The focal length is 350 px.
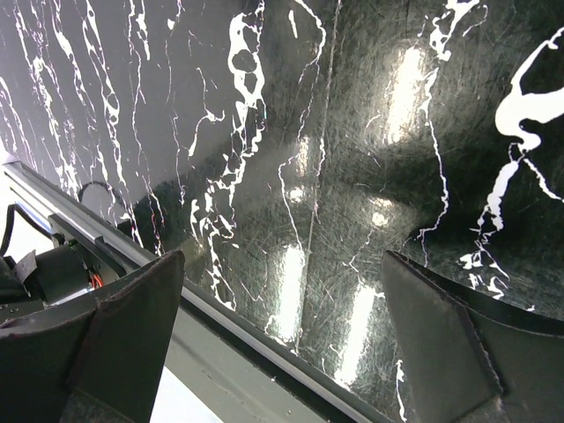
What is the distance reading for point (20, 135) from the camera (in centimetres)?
46.7

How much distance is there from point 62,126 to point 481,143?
0.395 m

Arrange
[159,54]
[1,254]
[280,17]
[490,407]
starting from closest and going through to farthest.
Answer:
[490,407], [280,17], [159,54], [1,254]

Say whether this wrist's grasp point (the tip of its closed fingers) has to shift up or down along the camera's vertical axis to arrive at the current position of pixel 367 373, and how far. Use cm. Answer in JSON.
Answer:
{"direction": "down", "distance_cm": 7.2}

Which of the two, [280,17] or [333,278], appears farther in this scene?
[333,278]

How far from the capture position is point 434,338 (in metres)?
0.098

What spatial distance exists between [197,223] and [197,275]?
2.08 inches

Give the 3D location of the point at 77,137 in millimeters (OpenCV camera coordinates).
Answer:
(-209, -79, 345)

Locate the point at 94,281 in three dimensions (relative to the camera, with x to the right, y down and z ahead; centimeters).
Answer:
(-23.9, 8.3, 42.9)

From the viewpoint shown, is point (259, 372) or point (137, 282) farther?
point (259, 372)

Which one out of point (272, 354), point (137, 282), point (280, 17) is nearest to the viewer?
point (137, 282)

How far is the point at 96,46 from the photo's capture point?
26.2 cm

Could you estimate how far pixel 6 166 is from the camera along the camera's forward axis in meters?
0.581

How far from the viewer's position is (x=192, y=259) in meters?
0.282

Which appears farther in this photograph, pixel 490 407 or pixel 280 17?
pixel 280 17

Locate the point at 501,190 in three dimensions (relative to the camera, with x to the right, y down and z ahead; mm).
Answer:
(77, -9, 122)

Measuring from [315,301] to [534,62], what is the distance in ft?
0.500

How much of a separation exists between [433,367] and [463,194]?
0.216 ft

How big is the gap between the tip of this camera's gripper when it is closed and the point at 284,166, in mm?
57

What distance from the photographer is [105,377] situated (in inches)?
3.34

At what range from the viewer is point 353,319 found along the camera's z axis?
0.623ft

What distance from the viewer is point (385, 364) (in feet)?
0.612

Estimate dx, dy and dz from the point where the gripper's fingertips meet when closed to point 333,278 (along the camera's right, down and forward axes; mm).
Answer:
(28, 15, 40)

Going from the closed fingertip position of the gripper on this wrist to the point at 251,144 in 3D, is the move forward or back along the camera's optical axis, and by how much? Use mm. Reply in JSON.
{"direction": "forward", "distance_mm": 43}

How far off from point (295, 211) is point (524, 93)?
113mm

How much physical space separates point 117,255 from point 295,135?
0.308 meters

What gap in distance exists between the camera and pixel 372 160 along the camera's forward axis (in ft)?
0.492
